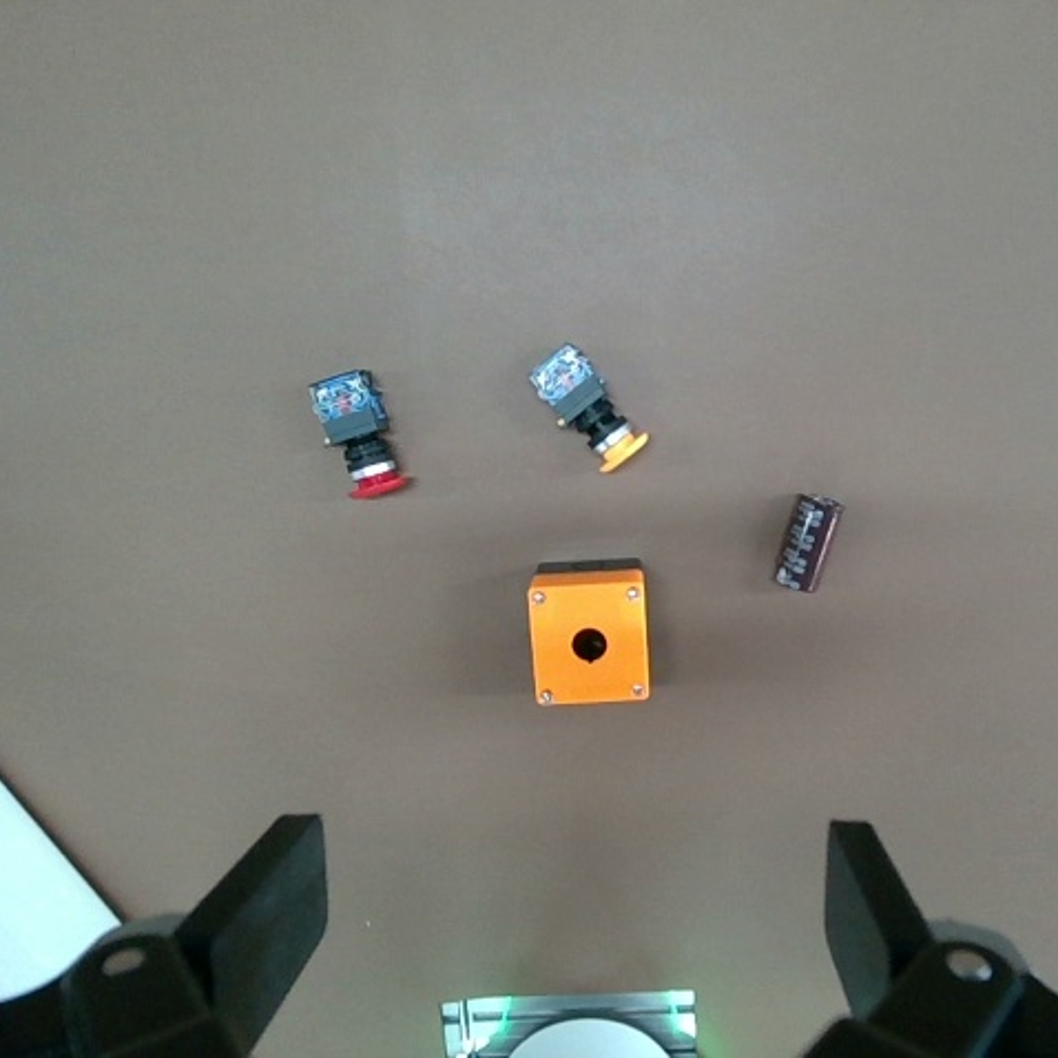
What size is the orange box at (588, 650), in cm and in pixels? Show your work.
Physical size ≈ 9.1 cm
Edges: (585, 563), (591, 702)
Size in pixels = √((591 − 585)² + (702 − 563)²) = 139 px
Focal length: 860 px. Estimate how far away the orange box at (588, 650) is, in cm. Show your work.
Depth = focal length × physical size / size in pixels = 860 × 9.1 / 139 = 56.3 cm
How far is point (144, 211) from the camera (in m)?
0.529
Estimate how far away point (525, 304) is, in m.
0.547
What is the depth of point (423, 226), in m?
0.535
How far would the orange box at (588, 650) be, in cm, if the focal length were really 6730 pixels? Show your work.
Depth = focal length × physical size / size in pixels = 6730 × 9.1 / 139 = 440.6 cm
